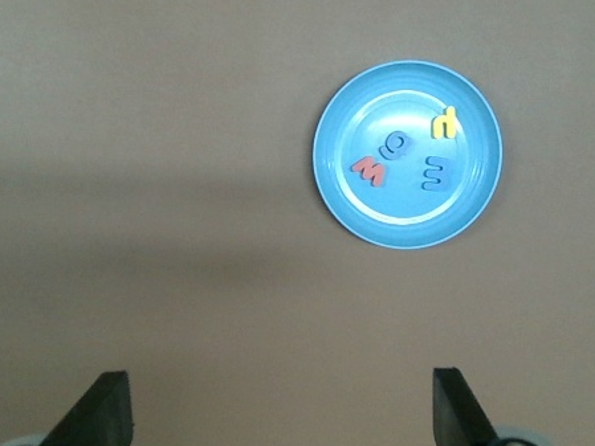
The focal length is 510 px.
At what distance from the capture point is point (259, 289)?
1.929 feet

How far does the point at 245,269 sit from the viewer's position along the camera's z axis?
585mm

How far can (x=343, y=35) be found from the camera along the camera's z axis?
1.744ft

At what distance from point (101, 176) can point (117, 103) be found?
83mm

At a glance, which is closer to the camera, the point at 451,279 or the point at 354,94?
the point at 354,94

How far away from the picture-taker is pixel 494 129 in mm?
520

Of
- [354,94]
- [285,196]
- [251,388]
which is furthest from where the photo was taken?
[251,388]

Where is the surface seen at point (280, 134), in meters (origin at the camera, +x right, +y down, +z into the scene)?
(-0.018, -0.097, 0.554)

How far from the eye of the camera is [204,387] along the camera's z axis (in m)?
0.614

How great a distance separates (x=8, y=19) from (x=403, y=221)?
48.0cm

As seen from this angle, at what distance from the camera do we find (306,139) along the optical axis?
554mm

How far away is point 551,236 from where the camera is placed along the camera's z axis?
558 mm

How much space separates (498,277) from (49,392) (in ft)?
1.766

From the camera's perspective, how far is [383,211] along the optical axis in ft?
1.833

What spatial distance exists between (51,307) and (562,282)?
1.912ft

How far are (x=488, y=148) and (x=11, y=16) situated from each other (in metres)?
0.531

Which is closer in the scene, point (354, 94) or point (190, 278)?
point (354, 94)

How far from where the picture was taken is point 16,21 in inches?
21.53

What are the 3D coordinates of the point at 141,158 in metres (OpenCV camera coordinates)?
(-0.172, -0.072, 0.567)

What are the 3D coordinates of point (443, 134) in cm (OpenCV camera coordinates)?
(15.7, -9.5, 54.0)

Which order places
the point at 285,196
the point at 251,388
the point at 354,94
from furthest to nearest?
1. the point at 251,388
2. the point at 285,196
3. the point at 354,94

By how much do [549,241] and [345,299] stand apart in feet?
0.775
